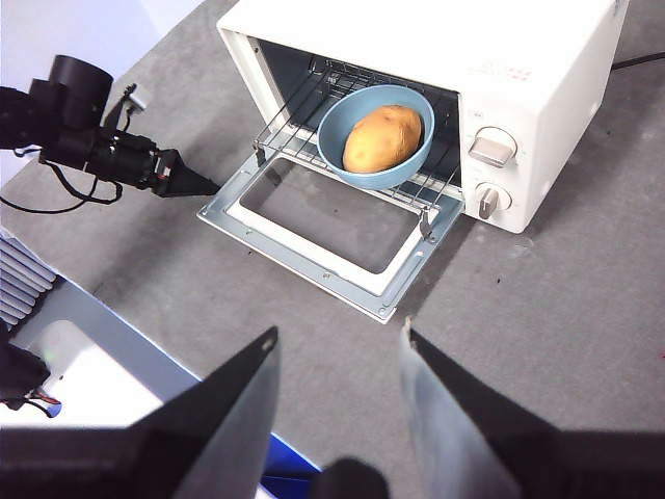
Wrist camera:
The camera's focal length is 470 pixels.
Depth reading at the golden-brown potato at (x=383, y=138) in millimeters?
I'd estimate 462 millimeters.
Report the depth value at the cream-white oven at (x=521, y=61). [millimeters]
Somewhere near 369 millimeters.
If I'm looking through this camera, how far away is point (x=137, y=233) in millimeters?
About 661 millimeters from the camera.
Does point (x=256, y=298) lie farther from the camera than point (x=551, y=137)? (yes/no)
Yes.
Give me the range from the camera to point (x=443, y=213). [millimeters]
The camera is 518 millimeters from point (x=443, y=213).
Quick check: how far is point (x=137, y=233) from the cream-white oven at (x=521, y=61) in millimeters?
approx 532 millimeters
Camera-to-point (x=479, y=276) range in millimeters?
510 millimeters or so.
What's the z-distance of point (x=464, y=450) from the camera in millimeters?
Estimated at 83 millimeters.
